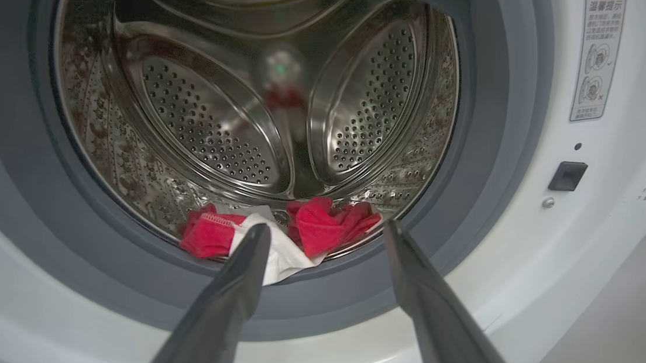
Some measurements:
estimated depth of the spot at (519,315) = 0.229 metres
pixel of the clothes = (287,244)
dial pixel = Not in the image
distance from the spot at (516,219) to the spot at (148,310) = 0.274 metres
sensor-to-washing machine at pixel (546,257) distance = 0.214 metres
